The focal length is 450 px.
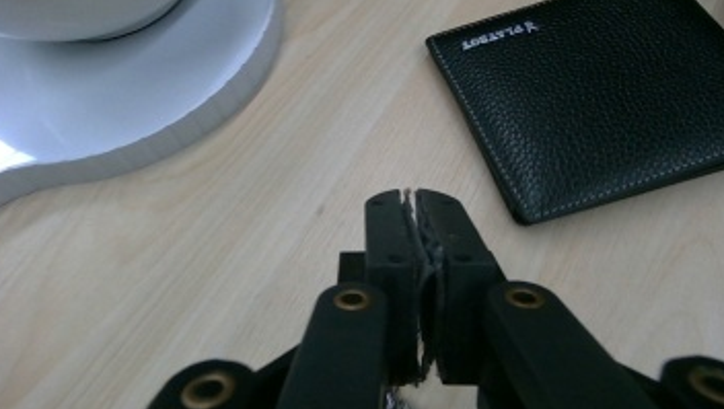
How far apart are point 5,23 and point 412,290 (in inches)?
7.17

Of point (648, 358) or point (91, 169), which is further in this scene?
point (91, 169)

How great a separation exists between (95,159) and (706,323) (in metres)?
0.225

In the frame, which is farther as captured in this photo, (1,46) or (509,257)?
(1,46)

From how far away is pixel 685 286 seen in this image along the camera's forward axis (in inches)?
5.83

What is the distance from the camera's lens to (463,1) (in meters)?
0.217

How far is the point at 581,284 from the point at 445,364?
9.5 cm

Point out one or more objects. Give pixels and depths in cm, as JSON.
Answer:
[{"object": "white stand", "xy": [145, 93], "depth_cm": 18.6}, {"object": "black leather wallet", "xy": [616, 81], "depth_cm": 16.8}]

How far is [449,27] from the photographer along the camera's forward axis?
0.209 m

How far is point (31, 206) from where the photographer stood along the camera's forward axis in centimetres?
18.0

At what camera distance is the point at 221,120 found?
190 millimetres

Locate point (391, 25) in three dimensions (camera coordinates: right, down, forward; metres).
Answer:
(0.014, -0.086, 0.212)

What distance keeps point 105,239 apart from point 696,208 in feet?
0.725

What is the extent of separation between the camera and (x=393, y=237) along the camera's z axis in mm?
83

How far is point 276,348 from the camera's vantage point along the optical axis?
0.489 ft

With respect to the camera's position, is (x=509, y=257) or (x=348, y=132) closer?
(x=509, y=257)

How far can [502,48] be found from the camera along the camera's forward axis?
0.601ft

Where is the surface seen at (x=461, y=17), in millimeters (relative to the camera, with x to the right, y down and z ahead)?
(48, -91, 212)
